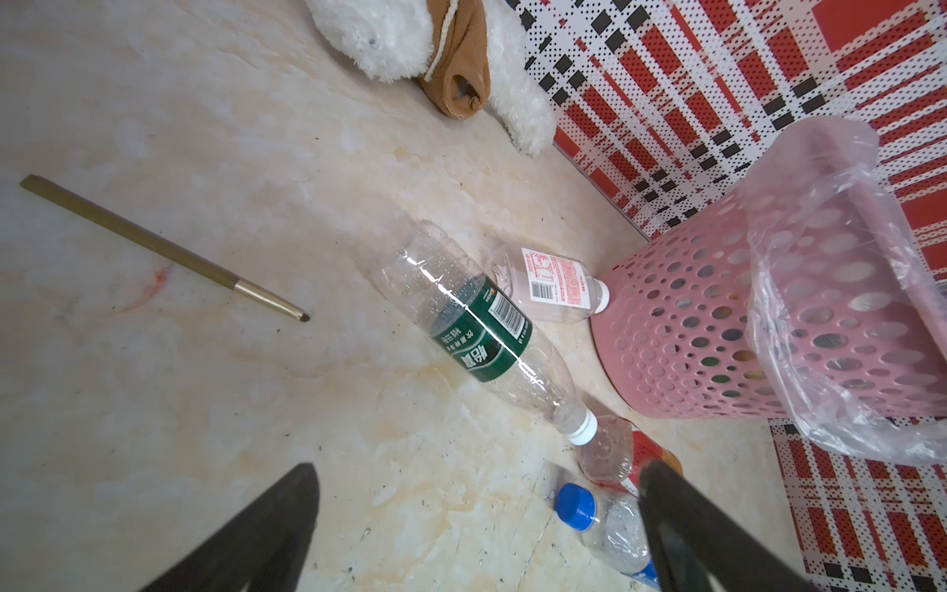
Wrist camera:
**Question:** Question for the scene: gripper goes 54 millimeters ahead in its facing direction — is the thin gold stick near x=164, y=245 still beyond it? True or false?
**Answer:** true

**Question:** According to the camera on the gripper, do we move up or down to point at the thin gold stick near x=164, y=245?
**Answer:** up

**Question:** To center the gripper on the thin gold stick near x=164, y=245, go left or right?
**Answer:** left

